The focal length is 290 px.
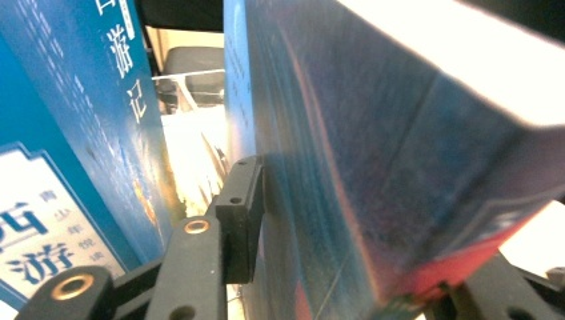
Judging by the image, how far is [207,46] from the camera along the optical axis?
4.167ft

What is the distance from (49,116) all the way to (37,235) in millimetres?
28

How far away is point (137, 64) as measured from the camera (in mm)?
190

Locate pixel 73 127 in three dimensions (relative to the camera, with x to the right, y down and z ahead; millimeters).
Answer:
(-48, -7, 65)

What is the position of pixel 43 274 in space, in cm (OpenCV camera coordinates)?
(-5.8, 2.7, 6.9)

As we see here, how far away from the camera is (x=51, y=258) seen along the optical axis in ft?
0.224

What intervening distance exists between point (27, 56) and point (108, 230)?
1.68 inches

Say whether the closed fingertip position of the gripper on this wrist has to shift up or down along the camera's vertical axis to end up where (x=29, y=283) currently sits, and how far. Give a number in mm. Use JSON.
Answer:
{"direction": "down", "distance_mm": 22}

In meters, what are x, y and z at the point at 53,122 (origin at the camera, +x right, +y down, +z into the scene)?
(-0.044, -0.007, 0.055)

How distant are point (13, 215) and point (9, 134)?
1.8 centimetres

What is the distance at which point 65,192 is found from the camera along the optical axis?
62mm

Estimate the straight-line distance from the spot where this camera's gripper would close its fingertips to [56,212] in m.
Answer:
0.078

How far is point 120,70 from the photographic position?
158 millimetres

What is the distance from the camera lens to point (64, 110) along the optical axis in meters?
0.063

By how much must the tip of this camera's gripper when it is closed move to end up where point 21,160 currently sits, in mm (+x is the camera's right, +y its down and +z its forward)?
(-59, -7, -59)

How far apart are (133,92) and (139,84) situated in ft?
0.045

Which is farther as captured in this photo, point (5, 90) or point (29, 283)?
point (29, 283)

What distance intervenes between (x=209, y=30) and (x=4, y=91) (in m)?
0.941

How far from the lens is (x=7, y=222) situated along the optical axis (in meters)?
0.058

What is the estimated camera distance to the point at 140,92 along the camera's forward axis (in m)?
0.191

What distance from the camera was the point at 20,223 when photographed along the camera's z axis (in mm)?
60
